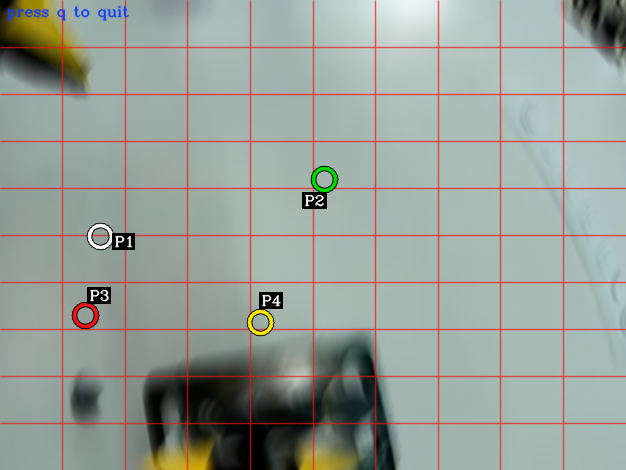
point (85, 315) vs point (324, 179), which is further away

point (324, 179)

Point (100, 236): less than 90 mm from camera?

no

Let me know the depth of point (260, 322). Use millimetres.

213 mm

